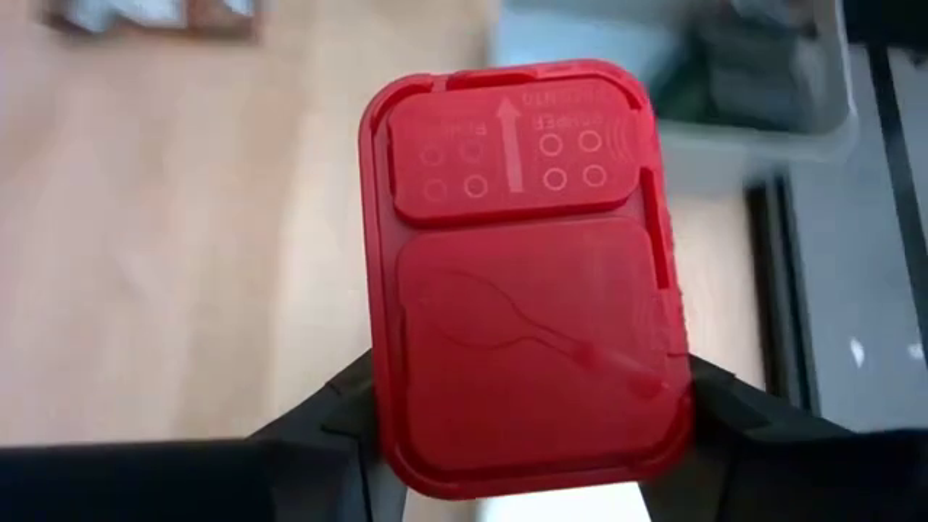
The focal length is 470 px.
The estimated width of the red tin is 0.047 m.
